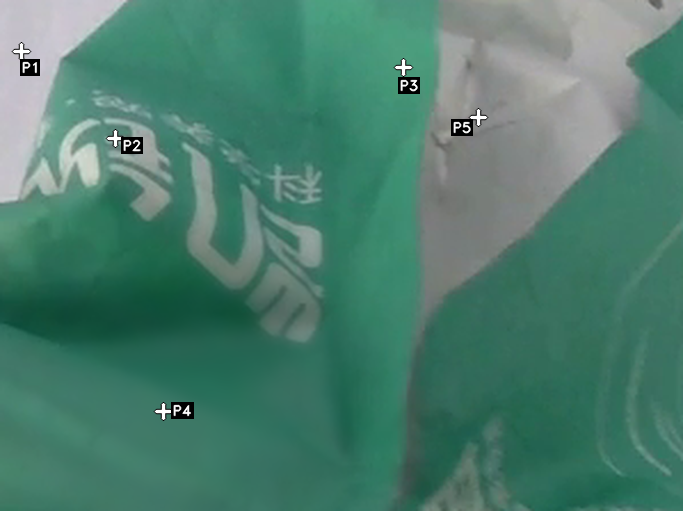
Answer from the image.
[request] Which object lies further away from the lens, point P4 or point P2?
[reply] Point P2, it's more distant.
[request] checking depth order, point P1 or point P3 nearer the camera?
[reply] The nearer one is point P3.
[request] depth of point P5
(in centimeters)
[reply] Looks like 12.5 centimeters.
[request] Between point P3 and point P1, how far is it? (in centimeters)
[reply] Estimated: 51.9 centimeters.
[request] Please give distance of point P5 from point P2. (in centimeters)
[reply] Roughly 4.4 centimeters in a straight line.
